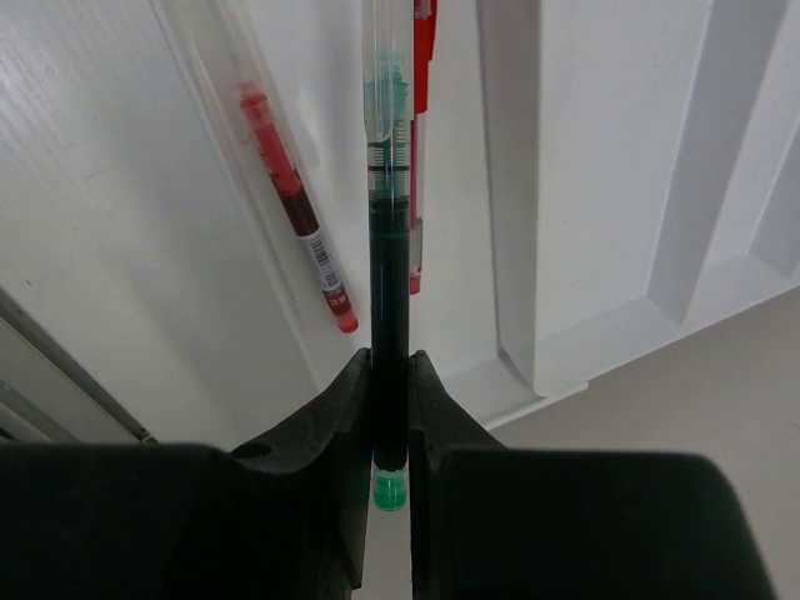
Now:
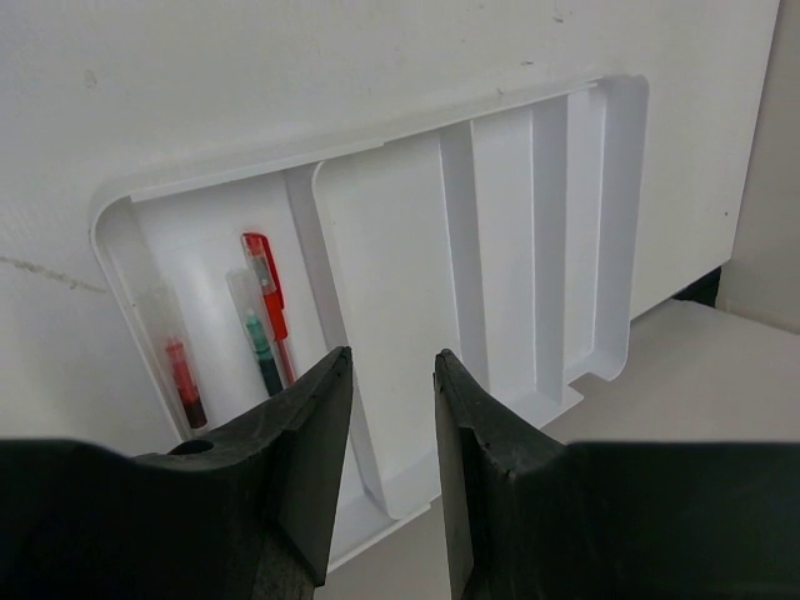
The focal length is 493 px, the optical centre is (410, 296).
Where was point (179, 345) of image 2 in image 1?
[260, 97]
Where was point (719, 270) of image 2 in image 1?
out of view
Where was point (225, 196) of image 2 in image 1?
out of view
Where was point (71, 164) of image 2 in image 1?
out of view
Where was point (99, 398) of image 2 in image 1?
[149, 176]
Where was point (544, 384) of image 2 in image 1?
[768, 245]
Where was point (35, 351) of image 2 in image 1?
[37, 81]
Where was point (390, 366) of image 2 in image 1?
[569, 187]
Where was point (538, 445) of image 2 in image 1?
on the gripper
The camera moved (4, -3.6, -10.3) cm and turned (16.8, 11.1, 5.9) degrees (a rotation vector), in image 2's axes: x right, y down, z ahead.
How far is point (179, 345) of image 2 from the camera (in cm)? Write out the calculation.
Same point in image 1: (260, 97)
Lens distortion: small
With the camera's turn undone = (260, 97) rotated by (-16.8, -11.1, -5.9) degrees = (149, 263)
Disparity in y = 263 − 345 = -82 px
Pixels from centre = 263 − 296 = -33 px
Depth = (focal length × move down − pixels from centre × move ahead) ÷ disparity = (493 × (-3.6) − (-33) × (-10.3)) ÷ (-82) = (-1774.8 − 339.9) ÷ (-82) = -2114.7 ÷ (-82) = 25.8 cm
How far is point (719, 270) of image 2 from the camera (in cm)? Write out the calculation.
Same point in image 1: out of view, so can't triangulate
Estimated depth ≈ 59.8 cm
